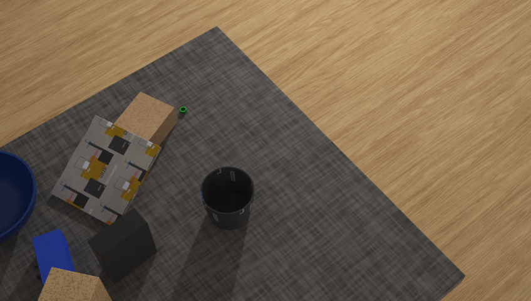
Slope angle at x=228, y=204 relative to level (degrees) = 0
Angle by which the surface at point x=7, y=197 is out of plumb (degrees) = 83
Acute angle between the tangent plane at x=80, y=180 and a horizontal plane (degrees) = 19
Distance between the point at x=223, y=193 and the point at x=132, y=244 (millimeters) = 162
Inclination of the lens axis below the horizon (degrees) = 57
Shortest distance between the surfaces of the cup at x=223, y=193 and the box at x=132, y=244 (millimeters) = 77
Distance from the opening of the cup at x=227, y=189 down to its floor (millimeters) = 59
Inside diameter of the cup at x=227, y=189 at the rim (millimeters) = 68
